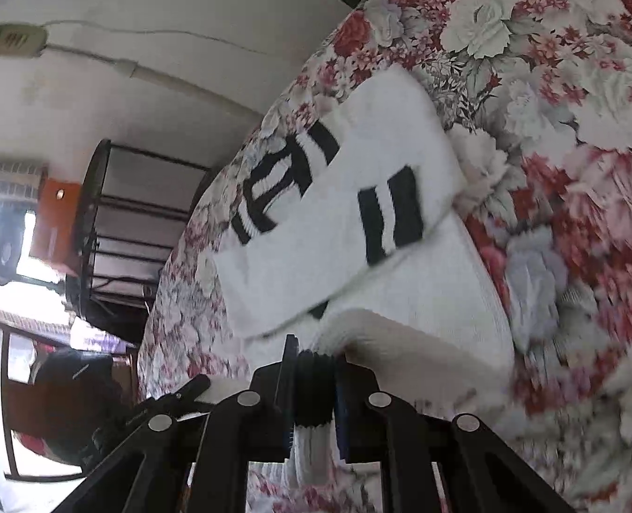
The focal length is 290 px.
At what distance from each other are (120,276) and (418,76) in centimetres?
151.0

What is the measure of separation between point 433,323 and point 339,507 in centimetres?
20.7

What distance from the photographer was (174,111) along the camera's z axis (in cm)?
72.2

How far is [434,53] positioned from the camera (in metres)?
0.21

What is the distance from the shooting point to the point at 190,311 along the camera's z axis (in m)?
0.56

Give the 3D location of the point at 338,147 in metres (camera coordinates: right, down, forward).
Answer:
(0.024, -0.117, 0.292)

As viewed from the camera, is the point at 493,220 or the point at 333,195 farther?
the point at 333,195

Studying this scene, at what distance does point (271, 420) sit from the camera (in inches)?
2.79

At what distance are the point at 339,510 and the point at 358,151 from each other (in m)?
0.36

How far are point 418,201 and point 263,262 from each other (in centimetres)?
23.3

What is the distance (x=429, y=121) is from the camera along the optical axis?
0.21 m

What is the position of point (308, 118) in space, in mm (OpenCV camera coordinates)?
(-10, -174, 330)

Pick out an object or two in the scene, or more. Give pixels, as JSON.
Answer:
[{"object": "black wire rack", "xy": [125, 233]}, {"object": "orange box", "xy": [55, 224]}]

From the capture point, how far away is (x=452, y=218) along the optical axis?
0.19m

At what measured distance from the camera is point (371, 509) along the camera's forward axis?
6.86 inches

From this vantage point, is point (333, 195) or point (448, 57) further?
point (333, 195)

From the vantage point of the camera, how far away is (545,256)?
5.19 inches

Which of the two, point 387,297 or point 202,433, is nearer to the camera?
point 202,433
